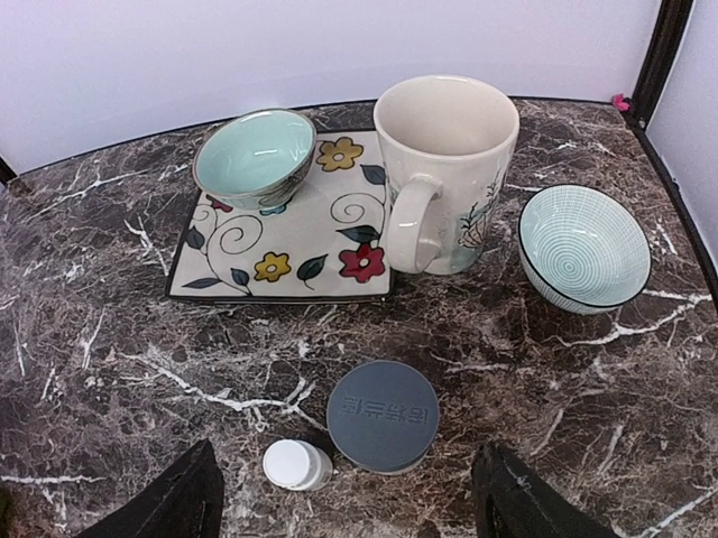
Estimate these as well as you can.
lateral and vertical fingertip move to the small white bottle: 1.2 inches left / 3.9 inches down.
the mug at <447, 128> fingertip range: 9.4 inches.
